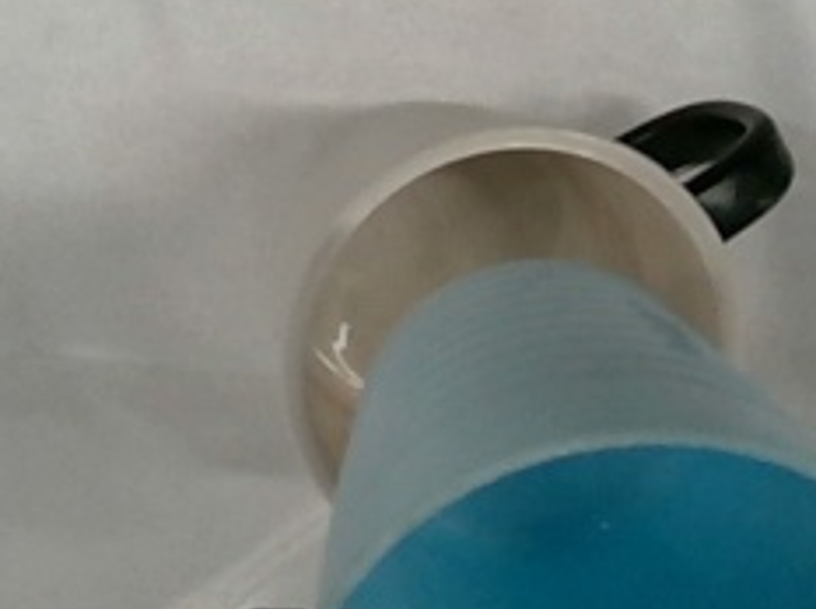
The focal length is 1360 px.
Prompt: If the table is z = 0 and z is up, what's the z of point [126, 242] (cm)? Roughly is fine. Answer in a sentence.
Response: It's 0 centimetres up.

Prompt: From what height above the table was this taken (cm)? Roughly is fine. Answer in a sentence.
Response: The camera is at 34 centimetres.

